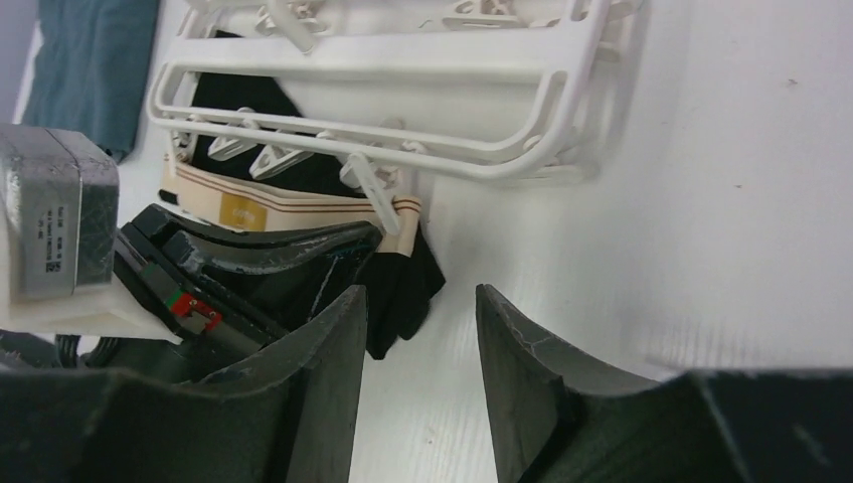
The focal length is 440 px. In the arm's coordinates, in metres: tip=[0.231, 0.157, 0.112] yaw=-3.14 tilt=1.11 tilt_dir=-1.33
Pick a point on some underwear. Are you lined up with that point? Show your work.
Underwear: pixel (402, 287)
Where the gripper would land if it went straight down: (504, 302)
Offset right in the image: about -0.053 m
Offset up in the image: about 0.009 m
Image right, in the arm's axes = (cos(yaw), sin(yaw)) = (cos(-3.14), sin(-3.14)) = (-1.000, -0.002)
Image up, in the arm's axes = (-sin(yaw), cos(yaw)) = (0.002, -1.000)
Move = offset right * image right + offset up * image up = -0.053 * (-1.000, -0.002) + 0.009 * (0.002, -1.000) = (0.053, -0.009) m
New position = tip + move = (0.231, 0.157) + (0.053, -0.009) = (0.284, 0.148) m
Length of the move = sqrt(0.053^2 + (-0.009)^2) = 0.054 m
Lined up (within 0.02 m)? 0.054 >= 0.02, so no
